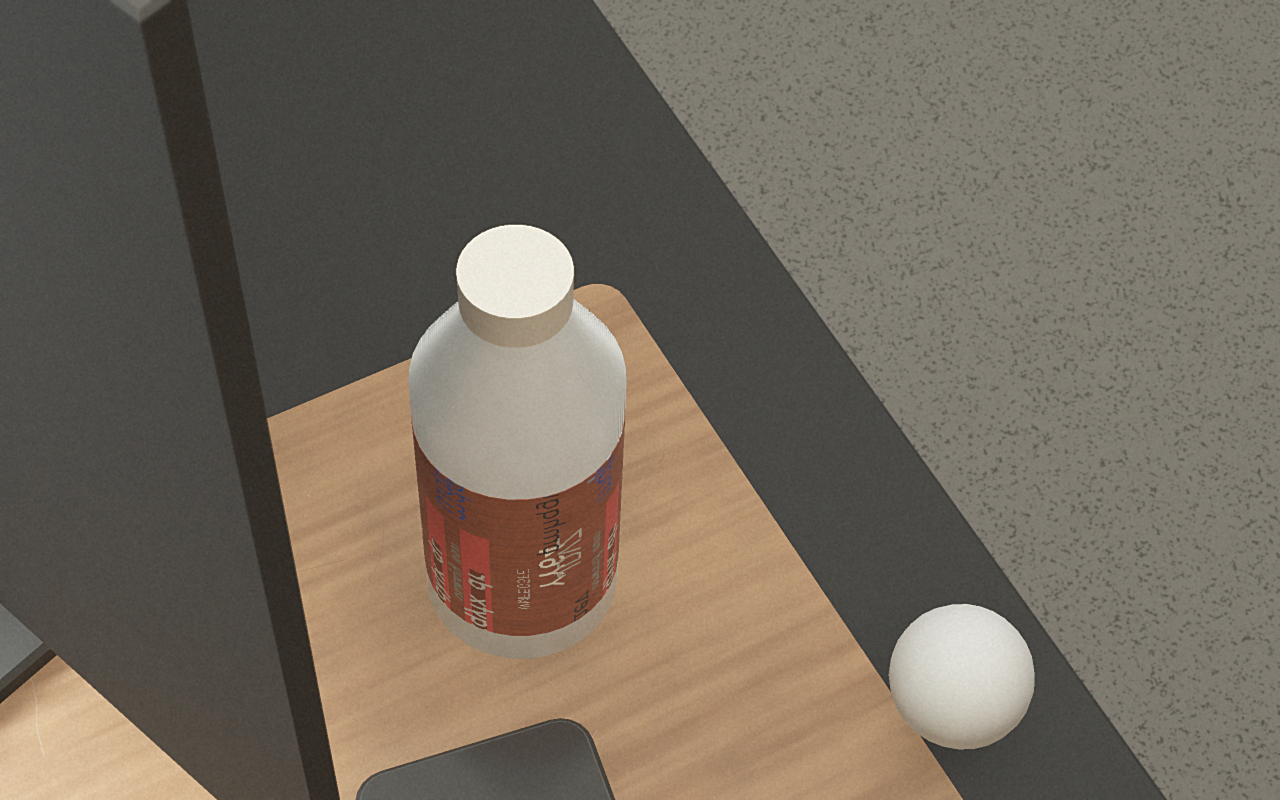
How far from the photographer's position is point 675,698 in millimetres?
680

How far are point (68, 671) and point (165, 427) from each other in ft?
0.986

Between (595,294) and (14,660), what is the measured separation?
0.746 ft

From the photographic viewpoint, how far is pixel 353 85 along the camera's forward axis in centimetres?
81.6

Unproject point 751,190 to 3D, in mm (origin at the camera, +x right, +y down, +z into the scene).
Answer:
(93, -176, 1874)

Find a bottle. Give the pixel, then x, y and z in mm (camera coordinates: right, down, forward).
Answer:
(519, 450), at (-32, 13, 593)

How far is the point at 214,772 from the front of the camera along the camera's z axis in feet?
1.817

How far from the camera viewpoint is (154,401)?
39.7 centimetres

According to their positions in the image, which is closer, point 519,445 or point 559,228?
point 519,445

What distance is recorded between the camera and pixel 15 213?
1.256 feet

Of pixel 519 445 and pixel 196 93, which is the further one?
pixel 519 445

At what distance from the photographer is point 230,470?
0.392m

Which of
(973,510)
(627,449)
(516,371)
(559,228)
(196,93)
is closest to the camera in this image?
(196,93)

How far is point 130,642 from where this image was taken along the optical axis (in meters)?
0.527

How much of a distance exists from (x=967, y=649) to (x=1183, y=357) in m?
1.202

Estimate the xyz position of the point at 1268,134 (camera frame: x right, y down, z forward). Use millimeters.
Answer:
(542, -229, 1927)

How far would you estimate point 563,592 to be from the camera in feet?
2.156

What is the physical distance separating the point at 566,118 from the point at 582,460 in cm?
23.8
